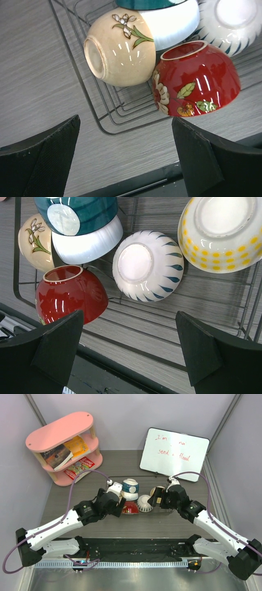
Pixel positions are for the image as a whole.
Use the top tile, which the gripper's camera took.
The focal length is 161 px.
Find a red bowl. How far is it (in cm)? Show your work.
Location: (196, 80)
Endpoints: (153, 92), (233, 65)
Apparent size = √((233 − 153)² + (92 − 65)²) = 84 px
Physical size ≈ 9.9 cm
Distance from the camera = focal length × physical size ÷ apparent size = 161 × 9.9 ÷ 84 = 19.0 cm
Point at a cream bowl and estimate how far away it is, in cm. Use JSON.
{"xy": [118, 53], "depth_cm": 19.4}
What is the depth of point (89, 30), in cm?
21.7
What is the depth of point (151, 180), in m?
0.331
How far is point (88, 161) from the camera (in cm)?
34.1
